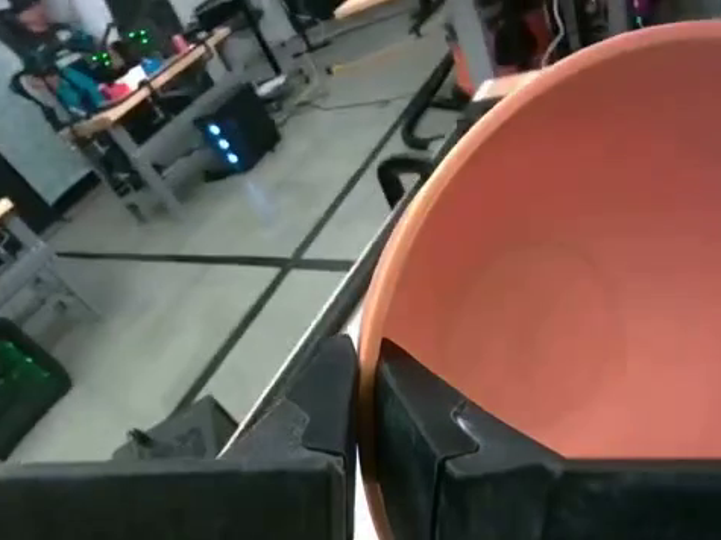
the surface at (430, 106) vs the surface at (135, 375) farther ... The surface at (430, 106).
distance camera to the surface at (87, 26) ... 3.4 meters.
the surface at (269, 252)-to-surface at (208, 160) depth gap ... 1.3 meters.
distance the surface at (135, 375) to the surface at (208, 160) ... 2.1 meters.
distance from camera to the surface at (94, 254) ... 3.6 meters.
